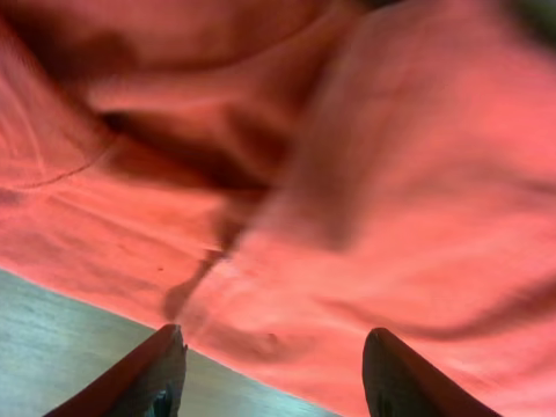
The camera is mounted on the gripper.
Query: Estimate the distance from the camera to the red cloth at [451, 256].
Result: 14.3 cm.
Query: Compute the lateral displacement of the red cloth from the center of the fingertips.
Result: Right by 6.8 cm.
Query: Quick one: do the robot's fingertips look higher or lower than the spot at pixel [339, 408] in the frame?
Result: Higher.
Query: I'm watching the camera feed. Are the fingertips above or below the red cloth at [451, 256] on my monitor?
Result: Below.
